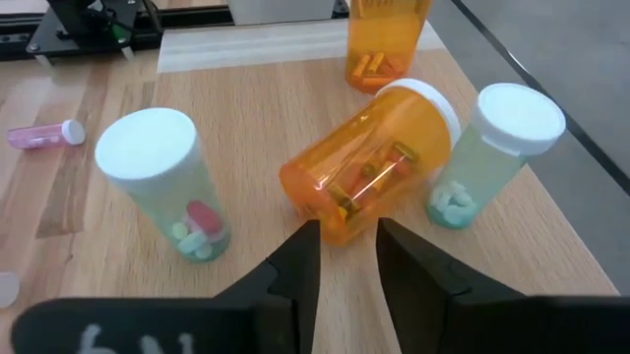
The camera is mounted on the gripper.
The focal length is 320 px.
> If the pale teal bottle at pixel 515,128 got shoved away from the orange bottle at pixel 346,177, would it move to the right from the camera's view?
Yes.
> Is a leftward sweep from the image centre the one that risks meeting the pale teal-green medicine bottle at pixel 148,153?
Yes.
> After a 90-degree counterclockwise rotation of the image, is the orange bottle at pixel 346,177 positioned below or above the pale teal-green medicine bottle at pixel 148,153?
Above.
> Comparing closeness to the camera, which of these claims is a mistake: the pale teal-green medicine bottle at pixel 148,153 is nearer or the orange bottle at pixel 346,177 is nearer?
The orange bottle is nearer.
